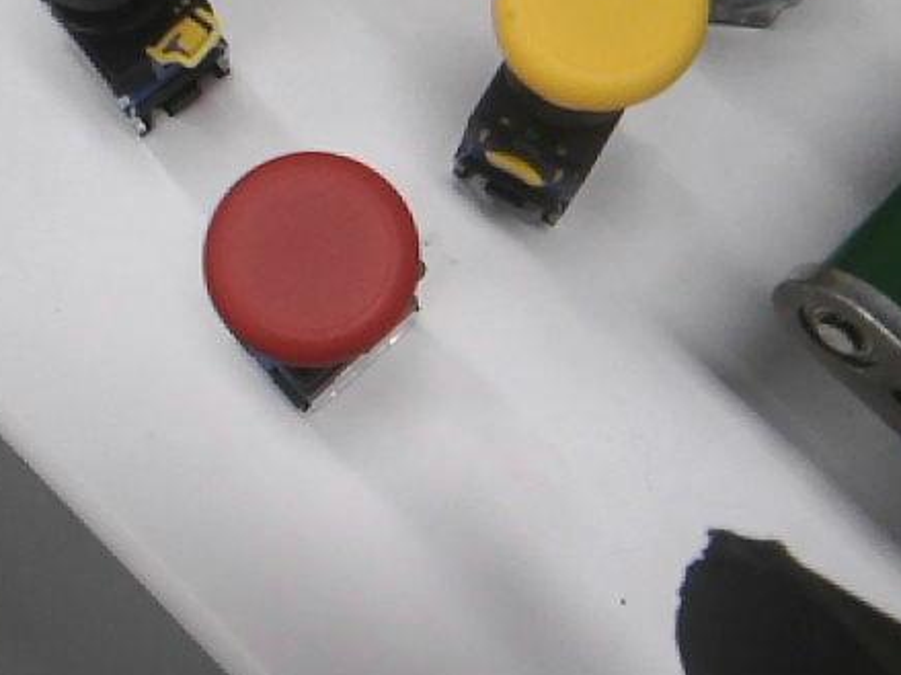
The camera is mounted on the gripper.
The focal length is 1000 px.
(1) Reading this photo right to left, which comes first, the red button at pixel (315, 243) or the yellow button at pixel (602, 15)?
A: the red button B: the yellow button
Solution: B
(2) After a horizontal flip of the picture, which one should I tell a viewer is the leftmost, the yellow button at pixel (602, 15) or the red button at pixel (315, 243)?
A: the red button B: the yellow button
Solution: B
